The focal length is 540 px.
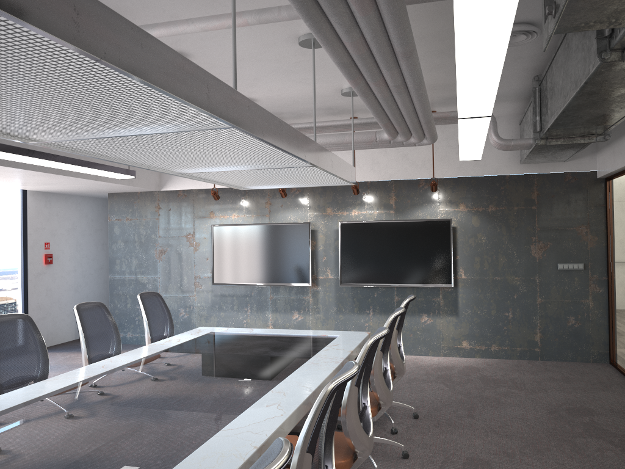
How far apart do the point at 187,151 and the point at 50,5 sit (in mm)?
2160

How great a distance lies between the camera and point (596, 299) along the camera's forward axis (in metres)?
7.15

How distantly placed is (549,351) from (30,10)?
7370mm

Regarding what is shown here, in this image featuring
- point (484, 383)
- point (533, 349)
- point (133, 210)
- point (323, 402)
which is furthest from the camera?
point (133, 210)

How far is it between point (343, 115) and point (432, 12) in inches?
130

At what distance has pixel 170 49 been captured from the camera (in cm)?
222

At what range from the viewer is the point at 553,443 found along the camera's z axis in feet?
14.4

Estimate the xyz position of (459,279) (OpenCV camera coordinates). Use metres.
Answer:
(2.07, 0.64, 7.62)

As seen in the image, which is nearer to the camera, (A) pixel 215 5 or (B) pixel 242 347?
(A) pixel 215 5

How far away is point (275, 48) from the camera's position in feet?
15.4

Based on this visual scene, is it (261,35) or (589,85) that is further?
(261,35)

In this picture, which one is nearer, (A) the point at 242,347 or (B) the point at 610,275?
(A) the point at 242,347

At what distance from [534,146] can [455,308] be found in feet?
8.66

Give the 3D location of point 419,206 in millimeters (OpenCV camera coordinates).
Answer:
(1538, -399, 7773)

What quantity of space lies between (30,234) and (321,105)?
5.23 m

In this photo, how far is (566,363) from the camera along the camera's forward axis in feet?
23.4

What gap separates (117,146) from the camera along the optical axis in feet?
11.5

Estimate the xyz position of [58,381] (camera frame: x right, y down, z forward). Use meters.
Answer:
(-1.73, 1.00, 3.69)

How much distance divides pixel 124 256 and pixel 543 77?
6872mm

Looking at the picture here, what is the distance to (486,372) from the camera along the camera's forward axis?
6733 mm

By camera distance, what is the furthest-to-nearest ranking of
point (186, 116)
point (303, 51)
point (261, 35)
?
1. point (303, 51)
2. point (261, 35)
3. point (186, 116)

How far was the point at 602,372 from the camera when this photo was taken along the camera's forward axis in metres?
6.67

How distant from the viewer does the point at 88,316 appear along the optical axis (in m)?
4.73
